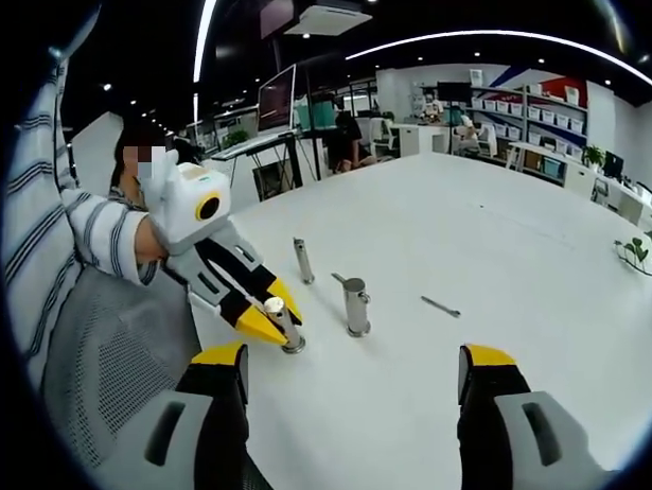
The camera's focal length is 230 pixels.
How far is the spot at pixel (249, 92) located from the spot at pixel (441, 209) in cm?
553.5 cm
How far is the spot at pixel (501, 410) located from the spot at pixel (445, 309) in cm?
21.2 cm
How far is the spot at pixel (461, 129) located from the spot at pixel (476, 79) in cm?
184.9 cm
